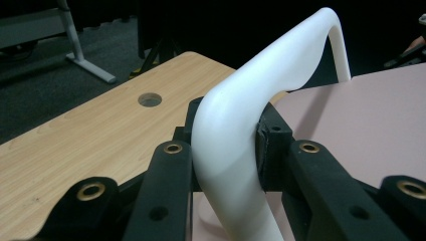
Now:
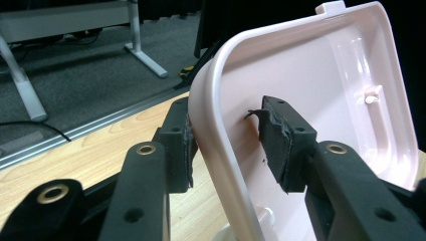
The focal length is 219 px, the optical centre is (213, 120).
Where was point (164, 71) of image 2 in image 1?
[112, 77]
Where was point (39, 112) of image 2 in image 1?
out of view
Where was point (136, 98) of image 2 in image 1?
hidden
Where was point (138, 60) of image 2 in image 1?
[83, 70]
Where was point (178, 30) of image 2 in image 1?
[122, 34]
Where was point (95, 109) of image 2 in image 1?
hidden
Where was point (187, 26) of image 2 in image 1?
[131, 29]
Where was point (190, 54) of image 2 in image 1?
[137, 56]
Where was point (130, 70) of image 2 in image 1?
[75, 81]
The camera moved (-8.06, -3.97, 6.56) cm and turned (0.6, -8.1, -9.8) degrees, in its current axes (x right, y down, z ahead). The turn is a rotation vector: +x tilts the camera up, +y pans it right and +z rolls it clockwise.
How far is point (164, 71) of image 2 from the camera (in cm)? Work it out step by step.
In image 1: (112, 77)
Lens distortion: small
Without the rotation = (112, 77) rotated by (-0.6, 8.1, 9.8) degrees = (155, 68)
Disparity in x = 155 - 164 = -9 px, too small to triangulate
Estimated depth ~ 155.6 cm
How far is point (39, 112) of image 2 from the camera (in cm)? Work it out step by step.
In image 1: out of view, so can't triangulate
Estimated depth ~ 113.7 cm
